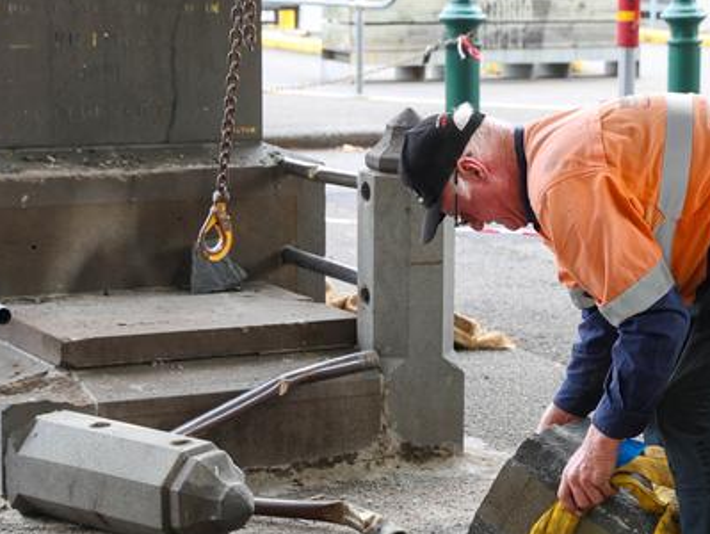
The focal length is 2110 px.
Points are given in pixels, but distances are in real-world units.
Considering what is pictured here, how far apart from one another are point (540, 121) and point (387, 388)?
7.11 ft

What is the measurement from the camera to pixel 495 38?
68.6 ft

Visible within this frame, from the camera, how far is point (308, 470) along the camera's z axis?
6.69 meters

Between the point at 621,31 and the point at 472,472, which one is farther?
the point at 621,31

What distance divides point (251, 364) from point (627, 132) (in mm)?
2435

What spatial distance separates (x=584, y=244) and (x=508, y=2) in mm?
16747

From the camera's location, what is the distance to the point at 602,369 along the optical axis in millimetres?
5111

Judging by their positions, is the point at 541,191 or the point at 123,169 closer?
the point at 541,191

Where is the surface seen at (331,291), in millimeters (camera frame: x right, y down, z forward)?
(-103, 107, 9429)

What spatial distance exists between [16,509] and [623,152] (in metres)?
2.49

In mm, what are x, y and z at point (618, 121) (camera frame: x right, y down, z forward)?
(577, -318, 4632)

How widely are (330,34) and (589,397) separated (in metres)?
16.8

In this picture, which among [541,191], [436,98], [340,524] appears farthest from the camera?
[436,98]

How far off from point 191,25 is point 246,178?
22.7 inches

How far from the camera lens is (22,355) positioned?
679 centimetres

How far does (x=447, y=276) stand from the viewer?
22.5 feet

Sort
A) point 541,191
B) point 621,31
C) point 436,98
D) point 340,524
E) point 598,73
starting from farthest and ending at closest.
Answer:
point 598,73 → point 436,98 → point 621,31 → point 340,524 → point 541,191

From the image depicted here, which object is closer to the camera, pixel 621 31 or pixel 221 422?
pixel 221 422

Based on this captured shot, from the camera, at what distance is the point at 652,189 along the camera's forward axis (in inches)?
181

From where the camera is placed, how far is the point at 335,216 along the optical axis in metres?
12.3

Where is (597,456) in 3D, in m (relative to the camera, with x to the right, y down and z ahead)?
(0.54, 0.42, 4.71)

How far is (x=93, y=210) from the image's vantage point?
7.27 meters

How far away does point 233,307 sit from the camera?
7152 mm
